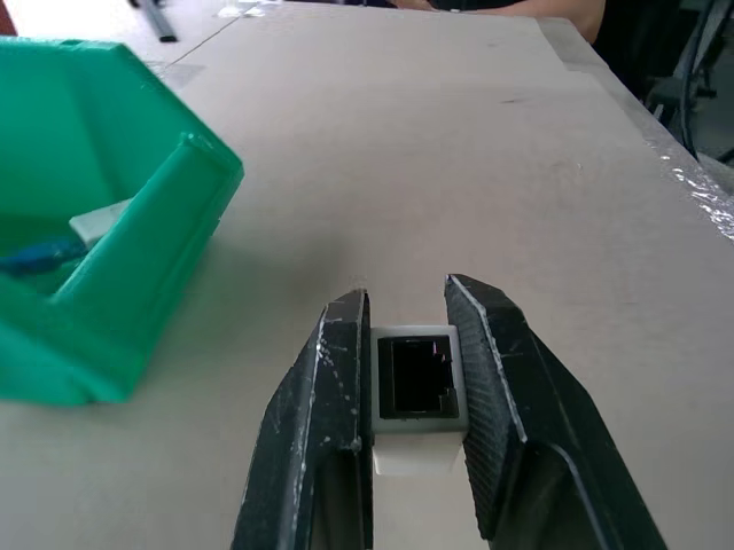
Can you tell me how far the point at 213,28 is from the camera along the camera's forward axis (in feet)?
1.51

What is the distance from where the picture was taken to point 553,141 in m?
0.29

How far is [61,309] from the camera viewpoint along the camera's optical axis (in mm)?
106

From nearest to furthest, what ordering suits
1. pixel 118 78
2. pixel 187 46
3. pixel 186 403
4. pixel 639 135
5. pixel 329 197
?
1. pixel 186 403
2. pixel 118 78
3. pixel 329 197
4. pixel 639 135
5. pixel 187 46

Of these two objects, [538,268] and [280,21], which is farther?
[280,21]

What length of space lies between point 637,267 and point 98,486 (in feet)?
0.71

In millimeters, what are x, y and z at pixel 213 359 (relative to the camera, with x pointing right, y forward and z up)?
(-53, 155, -29)

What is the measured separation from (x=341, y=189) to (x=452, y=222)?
0.203 ft

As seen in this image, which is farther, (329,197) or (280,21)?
(280,21)

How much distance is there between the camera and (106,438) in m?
0.13

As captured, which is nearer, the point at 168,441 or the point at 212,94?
the point at 168,441

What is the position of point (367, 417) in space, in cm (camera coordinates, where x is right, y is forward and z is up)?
(0.0, 6.1, -1.9)

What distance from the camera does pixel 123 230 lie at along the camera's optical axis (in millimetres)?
132

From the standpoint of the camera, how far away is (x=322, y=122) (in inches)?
11.84

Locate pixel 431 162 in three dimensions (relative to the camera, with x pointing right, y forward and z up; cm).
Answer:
(3.7, 26.5, 6.7)

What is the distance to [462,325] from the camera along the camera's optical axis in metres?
0.08

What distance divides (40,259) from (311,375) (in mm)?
172

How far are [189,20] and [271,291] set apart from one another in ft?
1.44

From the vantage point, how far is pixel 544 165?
266 mm

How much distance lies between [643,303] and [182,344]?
0.589 feet

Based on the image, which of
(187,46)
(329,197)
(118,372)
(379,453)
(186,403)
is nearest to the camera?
(379,453)

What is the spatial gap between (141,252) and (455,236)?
13.4 cm

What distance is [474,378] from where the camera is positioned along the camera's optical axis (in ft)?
0.24
